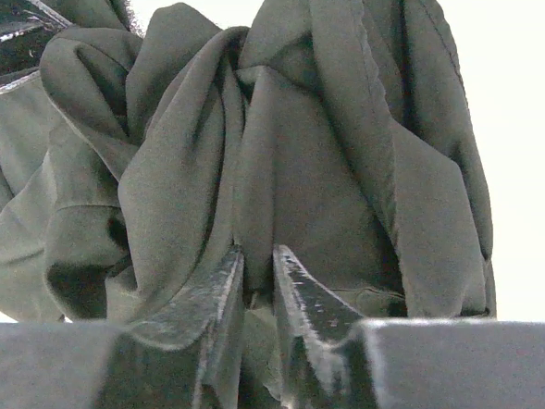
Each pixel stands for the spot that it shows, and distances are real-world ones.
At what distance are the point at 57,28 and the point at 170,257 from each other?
165 mm

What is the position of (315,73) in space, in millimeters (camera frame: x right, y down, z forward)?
(18, -55, 170)

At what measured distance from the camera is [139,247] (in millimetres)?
155

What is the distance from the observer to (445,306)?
0.563 feet

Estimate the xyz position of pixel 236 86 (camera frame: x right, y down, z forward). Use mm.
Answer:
(-15, -49, 167)

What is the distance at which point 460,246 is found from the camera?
7.25 inches

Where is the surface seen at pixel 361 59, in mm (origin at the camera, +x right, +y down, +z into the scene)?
(35, -57, 159)

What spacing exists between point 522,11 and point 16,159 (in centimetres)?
34.7

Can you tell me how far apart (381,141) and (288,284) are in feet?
0.286

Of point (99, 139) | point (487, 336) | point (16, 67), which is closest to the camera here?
point (487, 336)

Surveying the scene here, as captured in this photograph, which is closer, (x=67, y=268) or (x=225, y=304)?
(x=225, y=304)

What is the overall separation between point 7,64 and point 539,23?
292 millimetres

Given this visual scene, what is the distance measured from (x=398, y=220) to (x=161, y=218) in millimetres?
96

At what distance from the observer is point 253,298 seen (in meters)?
0.136

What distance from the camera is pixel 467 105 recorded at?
211 mm

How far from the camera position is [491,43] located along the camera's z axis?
0.227 m

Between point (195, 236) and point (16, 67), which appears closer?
point (195, 236)

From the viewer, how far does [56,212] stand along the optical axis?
7.97 inches

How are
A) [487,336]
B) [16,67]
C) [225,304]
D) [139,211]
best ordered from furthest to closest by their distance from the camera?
1. [16,67]
2. [139,211]
3. [225,304]
4. [487,336]

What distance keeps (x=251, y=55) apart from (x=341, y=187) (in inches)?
2.66

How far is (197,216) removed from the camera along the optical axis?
15.5 centimetres

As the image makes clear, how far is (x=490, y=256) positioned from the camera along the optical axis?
0.226 m

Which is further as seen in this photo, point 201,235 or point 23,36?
point 23,36
